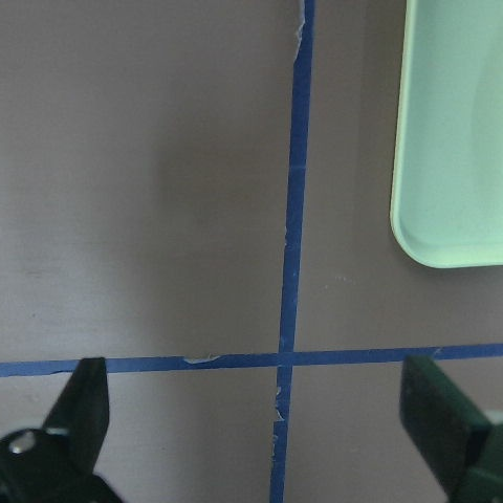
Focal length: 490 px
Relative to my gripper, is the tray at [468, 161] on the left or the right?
right

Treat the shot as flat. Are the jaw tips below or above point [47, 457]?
above

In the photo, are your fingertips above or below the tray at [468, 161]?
below

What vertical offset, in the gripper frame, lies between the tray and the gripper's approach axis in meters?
0.06 up

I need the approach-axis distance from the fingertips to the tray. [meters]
0.14

